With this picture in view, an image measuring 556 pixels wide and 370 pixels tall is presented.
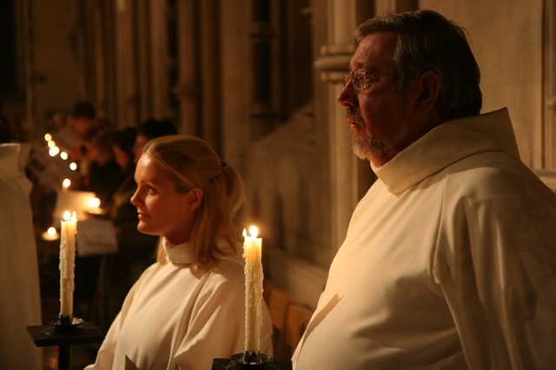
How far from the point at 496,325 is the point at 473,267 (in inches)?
5.4

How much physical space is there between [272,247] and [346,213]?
298cm

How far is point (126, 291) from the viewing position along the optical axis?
673 cm

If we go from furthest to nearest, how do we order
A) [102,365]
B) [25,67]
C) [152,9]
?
1. [25,67]
2. [152,9]
3. [102,365]

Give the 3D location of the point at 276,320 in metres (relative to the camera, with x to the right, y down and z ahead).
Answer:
(-0.01, 0.77, 5.77)

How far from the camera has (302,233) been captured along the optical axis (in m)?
7.30

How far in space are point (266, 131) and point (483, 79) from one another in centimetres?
495

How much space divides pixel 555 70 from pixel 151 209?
144 cm

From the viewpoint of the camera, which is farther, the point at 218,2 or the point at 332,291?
the point at 218,2

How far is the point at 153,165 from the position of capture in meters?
3.48

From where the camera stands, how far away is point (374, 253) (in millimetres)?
2590

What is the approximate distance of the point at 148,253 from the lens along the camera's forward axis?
21.9ft

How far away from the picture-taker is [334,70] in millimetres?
4789

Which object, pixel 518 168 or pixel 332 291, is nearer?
pixel 518 168

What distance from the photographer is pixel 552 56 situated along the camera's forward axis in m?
3.46

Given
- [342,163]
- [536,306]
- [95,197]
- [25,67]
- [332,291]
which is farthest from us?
[25,67]

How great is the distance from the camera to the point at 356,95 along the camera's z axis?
2.66 metres

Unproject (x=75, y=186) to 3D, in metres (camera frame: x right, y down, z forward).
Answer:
(-1.67, 0.01, 8.41)

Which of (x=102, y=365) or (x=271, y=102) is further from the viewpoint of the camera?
(x=271, y=102)

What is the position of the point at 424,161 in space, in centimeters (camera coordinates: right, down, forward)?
(36, -6, 254)

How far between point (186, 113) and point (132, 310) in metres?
6.94

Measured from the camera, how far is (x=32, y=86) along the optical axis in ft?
84.9

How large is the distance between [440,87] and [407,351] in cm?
66
